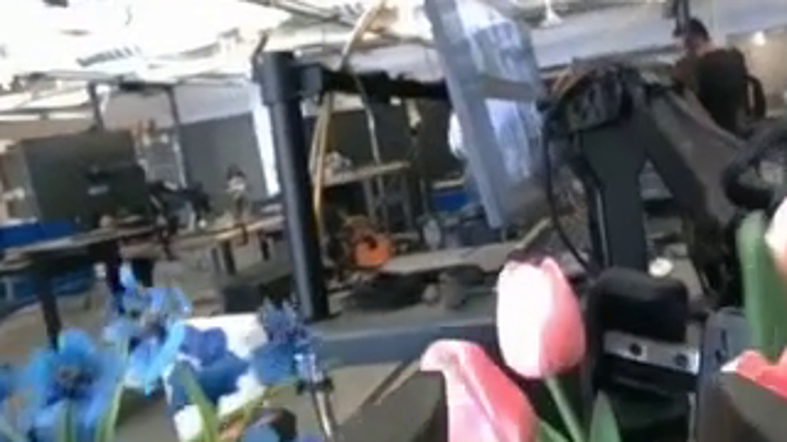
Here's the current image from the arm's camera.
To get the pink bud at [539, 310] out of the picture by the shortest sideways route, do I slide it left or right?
right
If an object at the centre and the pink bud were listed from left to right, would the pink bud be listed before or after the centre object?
after
